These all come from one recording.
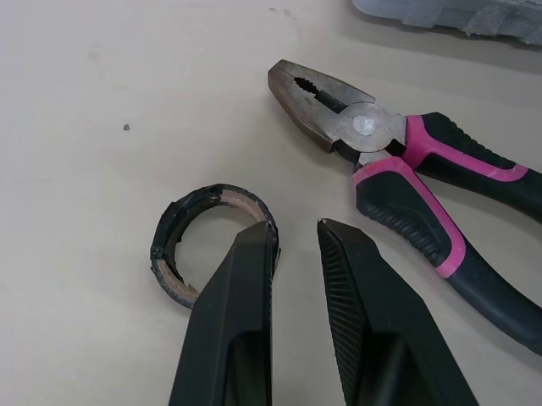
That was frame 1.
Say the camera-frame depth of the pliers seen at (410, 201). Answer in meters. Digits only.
0.111

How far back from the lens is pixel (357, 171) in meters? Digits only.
0.122

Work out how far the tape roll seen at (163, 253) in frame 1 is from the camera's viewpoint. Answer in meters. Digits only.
0.115

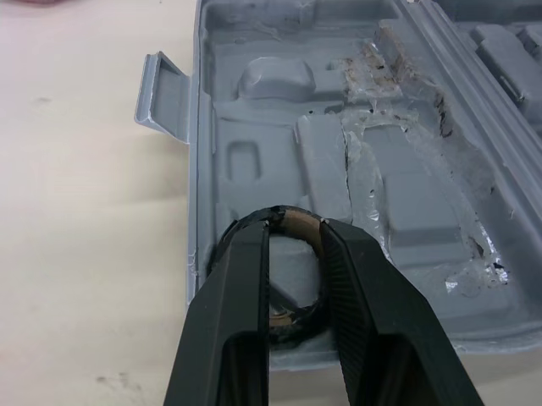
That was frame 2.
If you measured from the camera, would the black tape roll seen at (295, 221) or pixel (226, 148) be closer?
black tape roll seen at (295, 221)

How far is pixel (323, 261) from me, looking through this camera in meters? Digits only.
0.105

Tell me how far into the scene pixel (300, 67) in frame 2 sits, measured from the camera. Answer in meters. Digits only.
0.158

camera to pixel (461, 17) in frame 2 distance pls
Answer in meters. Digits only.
0.203

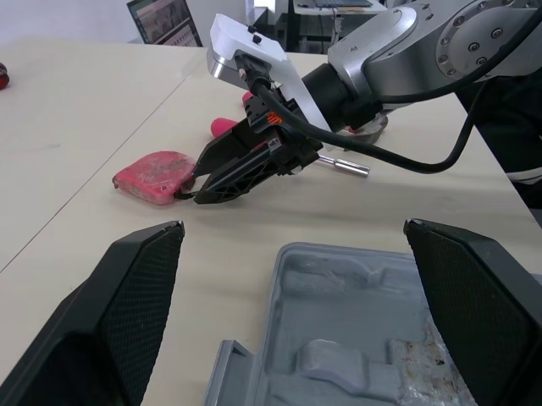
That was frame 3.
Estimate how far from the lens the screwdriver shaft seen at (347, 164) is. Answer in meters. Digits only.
0.327

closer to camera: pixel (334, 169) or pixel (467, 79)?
pixel (467, 79)

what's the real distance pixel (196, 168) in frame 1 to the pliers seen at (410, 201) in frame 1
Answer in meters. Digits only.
0.082

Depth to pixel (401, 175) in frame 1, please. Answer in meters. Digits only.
0.113

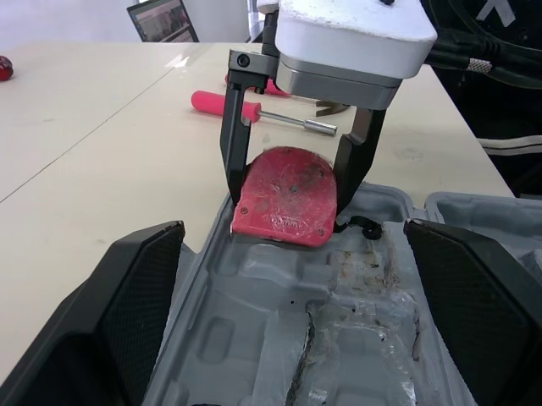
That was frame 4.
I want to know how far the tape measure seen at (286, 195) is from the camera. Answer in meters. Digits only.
0.191

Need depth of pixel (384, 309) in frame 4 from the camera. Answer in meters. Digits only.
0.164

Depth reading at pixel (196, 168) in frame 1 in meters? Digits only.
0.136

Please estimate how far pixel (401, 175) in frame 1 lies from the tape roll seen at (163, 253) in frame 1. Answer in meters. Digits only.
0.086

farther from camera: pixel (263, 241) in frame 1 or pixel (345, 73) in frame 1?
pixel (345, 73) in frame 1

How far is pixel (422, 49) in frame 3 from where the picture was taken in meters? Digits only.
0.196

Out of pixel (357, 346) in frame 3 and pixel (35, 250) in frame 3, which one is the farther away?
pixel (35, 250) in frame 3

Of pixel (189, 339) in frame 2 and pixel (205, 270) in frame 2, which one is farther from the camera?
pixel (205, 270) in frame 2

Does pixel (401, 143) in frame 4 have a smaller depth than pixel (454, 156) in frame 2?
No

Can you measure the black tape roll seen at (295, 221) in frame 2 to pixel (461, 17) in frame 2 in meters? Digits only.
0.188

